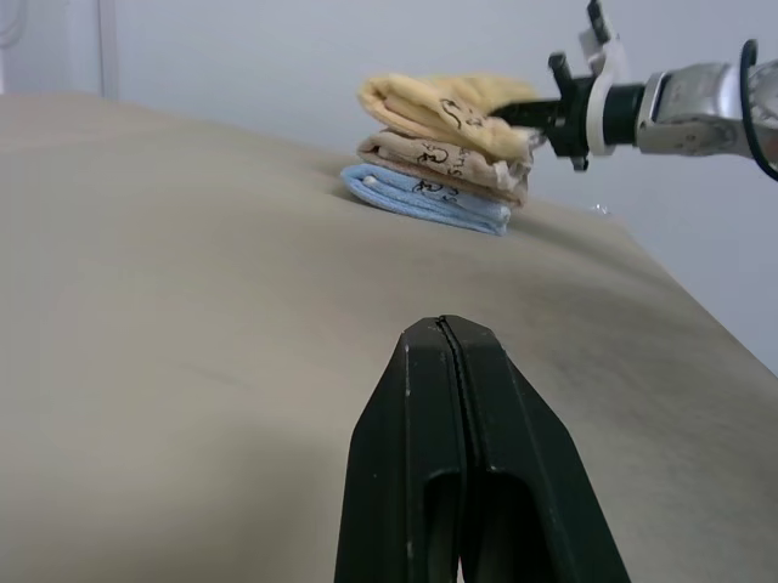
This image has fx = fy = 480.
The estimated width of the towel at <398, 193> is 3.3 cm.
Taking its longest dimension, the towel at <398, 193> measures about 15.6 cm.
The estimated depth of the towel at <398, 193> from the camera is 42.8 cm.
